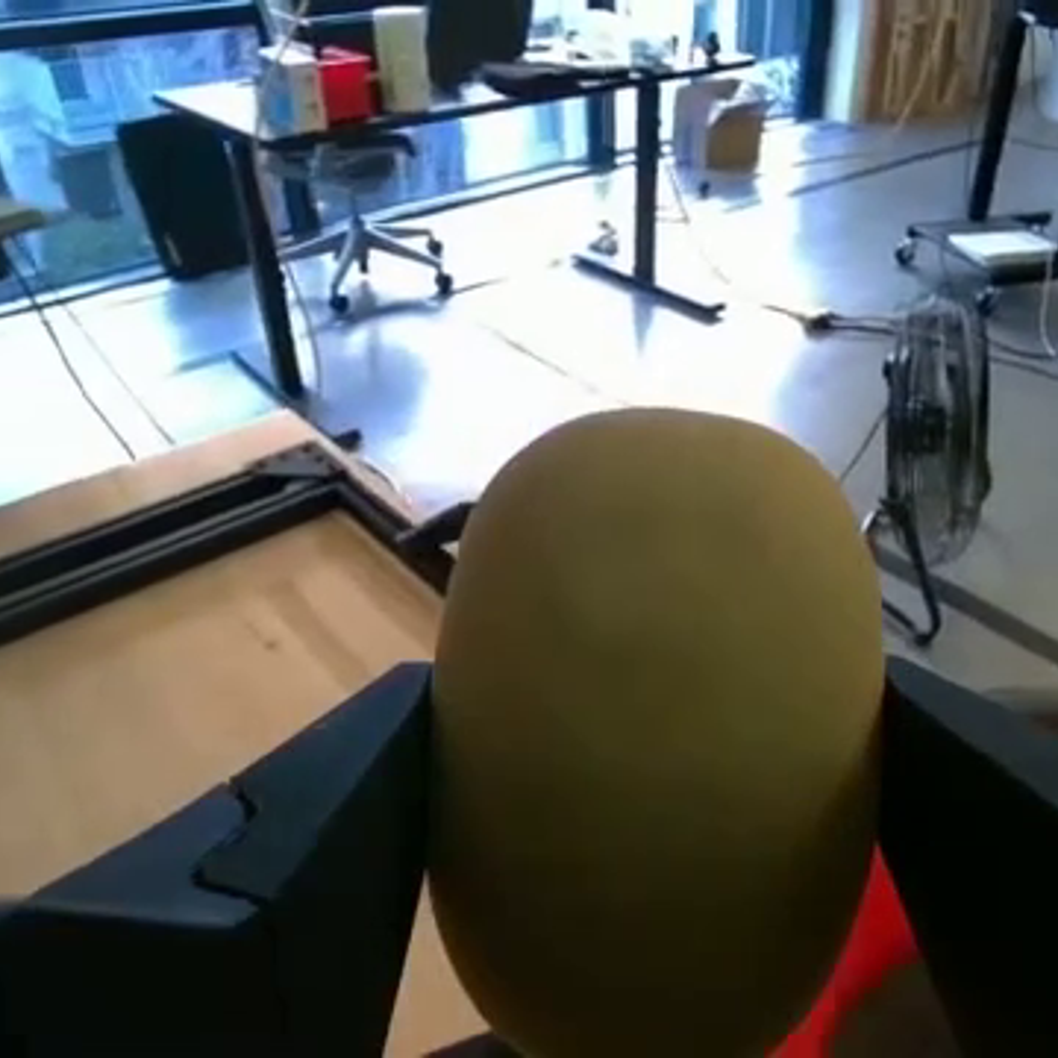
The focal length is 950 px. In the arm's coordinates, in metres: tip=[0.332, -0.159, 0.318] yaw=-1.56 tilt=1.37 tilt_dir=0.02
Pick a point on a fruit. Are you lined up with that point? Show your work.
Fruit: at (656, 706)
Spot straight below the gripper: (663, 692)
Error right in the image ≈ -0.002 m
Error up in the image ≈ -0.019 m
Image right, in the arm's axes = (cos(yaw), sin(yaw)) = (cos(-1.56), sin(-1.56)) = (0.011, -1.000)
Image up, in the arm's axes = (-sin(yaw), cos(yaw)) = (1.000, 0.011)
Move = error right × image right + error up × image up = -0.002 × (0.011, -1.000) + (-0.019) × (1.000, 0.011) = (-0.019, 0.002) m
Target = tip + move = (0.332, -0.159) + (-0.019, 0.002) = (0.313, -0.157) m
Length of the move = √((-0.019)² + 0.002²) = 0.019 m
Lined up (within 0.02 m)? 0.019 < 0.02, so yes
